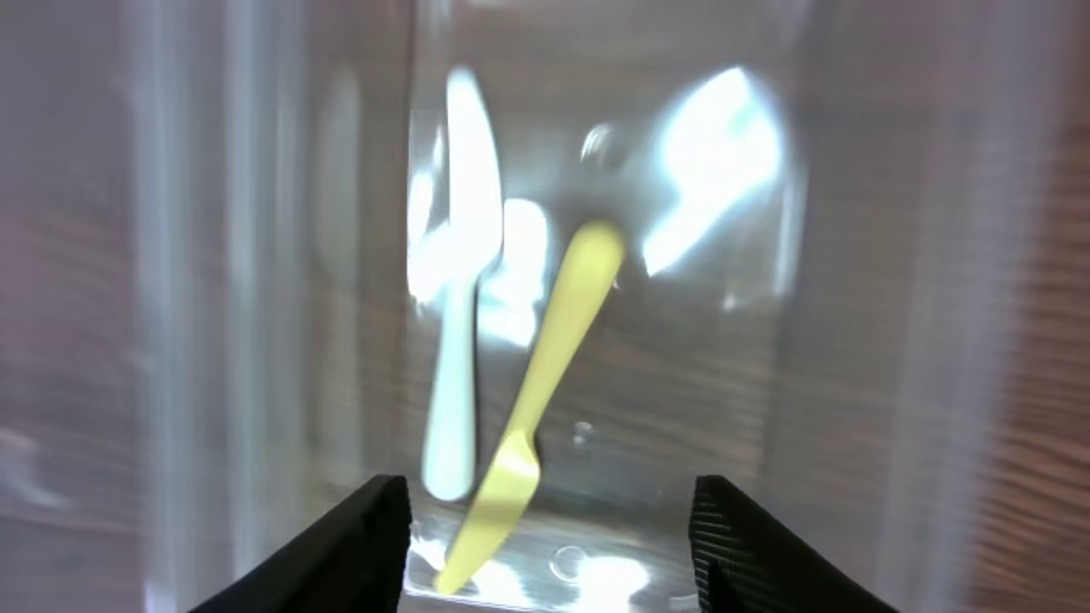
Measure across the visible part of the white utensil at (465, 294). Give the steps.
Actual span ~ 17.0 cm
Edges: (452, 500), (478, 92)
Span in pixels = sqrt((478 - 452)**2 + (500 - 92)**2) = 409 px
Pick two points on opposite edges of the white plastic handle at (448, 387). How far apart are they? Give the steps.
Actual span ~ 9.4 cm
Edges: (448, 283), (448, 499)
Span in pixels = 499 - 283 = 216 px
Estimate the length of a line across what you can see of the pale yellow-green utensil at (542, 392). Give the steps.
Actual span ~ 16.7 cm
Edges: (468, 579), (609, 225)
Span in pixels = sqrt((609 - 468)**2 + (579 - 225)**2) = 381 px
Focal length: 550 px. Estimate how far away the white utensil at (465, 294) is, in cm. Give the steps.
Depth = focal length * actual span / span in pixels = 550 * 17.0 / 409 = 22.9 cm
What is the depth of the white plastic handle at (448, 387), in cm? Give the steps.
Depth = focal length * actual span / span in pixels = 550 * 9.4 / 216 = 23.9 cm
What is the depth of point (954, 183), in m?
0.208
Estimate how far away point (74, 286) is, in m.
0.243
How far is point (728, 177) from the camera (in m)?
0.213
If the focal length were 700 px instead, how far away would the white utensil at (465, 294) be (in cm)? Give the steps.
Depth = focal length * actual span / span in pixels = 700 * 17.0 / 409 = 29.1 cm
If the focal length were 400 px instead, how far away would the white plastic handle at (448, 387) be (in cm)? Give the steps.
Depth = focal length * actual span / span in pixels = 400 * 9.4 / 216 = 17.4 cm
